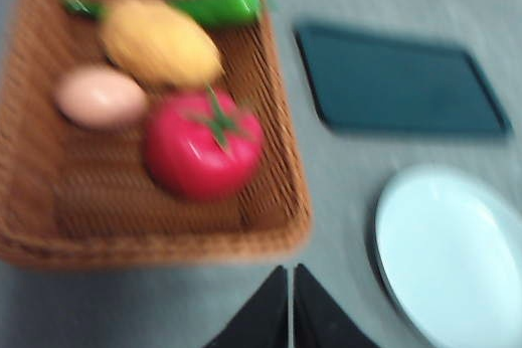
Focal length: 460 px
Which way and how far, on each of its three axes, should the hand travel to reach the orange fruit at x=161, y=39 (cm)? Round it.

10 cm to the left, 4 cm up, 25 cm forward.

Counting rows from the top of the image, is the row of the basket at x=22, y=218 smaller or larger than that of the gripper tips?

Smaller.

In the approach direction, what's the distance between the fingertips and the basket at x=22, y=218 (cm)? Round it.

13 cm.

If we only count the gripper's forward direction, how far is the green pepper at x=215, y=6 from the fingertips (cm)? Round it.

32 cm.

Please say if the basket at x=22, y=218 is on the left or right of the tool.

Left.

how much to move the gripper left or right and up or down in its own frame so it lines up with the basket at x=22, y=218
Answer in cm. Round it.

16 cm to the left, 5 cm down.

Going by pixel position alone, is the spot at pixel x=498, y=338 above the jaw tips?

No.

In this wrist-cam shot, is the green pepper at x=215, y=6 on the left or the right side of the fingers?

Left.

